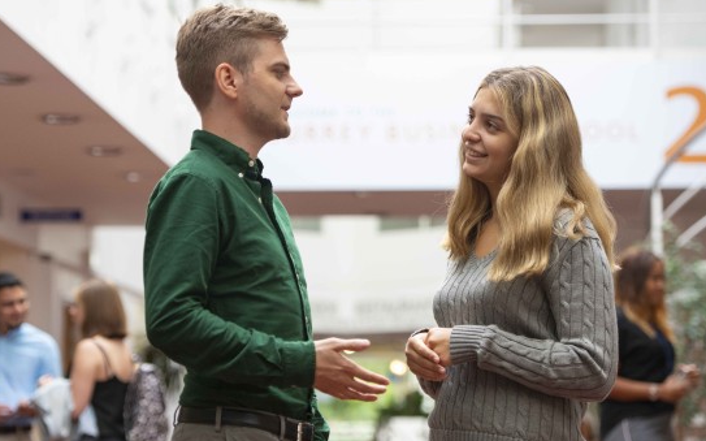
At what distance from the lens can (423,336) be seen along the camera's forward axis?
10.3 feet

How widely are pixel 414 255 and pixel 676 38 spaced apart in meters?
12.6

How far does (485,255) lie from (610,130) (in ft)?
36.7

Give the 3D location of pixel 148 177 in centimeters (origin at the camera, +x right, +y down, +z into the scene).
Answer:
(-195, -41, 1428)

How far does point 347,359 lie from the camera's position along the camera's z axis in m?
2.79

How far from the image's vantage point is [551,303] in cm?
309

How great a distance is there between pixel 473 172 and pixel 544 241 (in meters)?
0.29

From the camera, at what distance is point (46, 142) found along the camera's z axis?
12312mm

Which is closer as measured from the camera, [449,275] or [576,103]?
[449,275]

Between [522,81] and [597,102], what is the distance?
11193 millimetres

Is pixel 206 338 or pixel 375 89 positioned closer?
pixel 206 338

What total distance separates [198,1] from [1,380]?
23.0 feet

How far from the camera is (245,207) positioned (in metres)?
2.98

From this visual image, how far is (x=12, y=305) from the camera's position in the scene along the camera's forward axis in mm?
8825

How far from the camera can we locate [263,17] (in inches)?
121

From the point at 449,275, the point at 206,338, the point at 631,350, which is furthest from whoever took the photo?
the point at 631,350

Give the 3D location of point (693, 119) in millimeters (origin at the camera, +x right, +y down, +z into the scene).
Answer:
(3195, -951, 14072)

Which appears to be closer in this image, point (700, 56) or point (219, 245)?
point (219, 245)

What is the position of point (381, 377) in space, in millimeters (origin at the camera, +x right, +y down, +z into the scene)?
(54, 297, 2821)

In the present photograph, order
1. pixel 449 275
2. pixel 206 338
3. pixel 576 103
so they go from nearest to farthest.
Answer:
pixel 206 338, pixel 449 275, pixel 576 103

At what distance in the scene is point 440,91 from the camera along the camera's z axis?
46.9 feet

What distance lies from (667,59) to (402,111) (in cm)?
259

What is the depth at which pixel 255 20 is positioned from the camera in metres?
3.07
